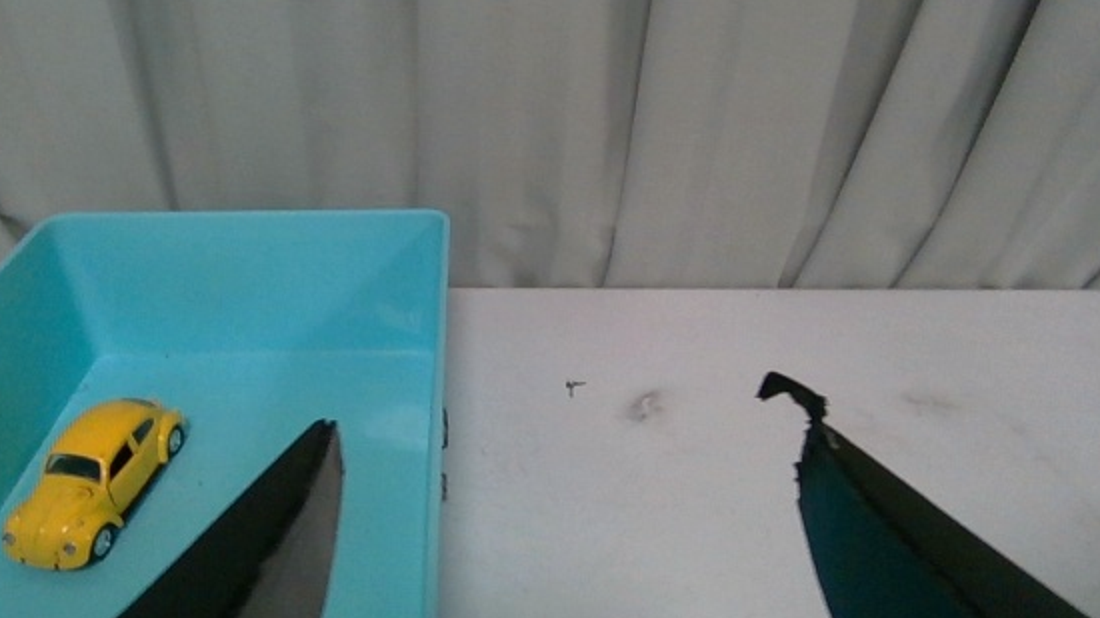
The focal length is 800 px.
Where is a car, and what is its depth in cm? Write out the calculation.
Position in the image: (103, 465)
Edge pixels: (35, 564), (149, 400)
Span in pixels = sqrt((149 - 35)^2 + (564 - 400)^2) = 200 px
Real span: about 9.3 cm
Depth = focal length * real span / span in pixels = 800 * 9.3 / 200 = 37.2 cm
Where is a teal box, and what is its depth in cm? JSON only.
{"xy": [267, 325], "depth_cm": 50.7}
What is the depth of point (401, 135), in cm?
50.8
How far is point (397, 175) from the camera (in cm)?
52.6
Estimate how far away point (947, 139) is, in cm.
51.4
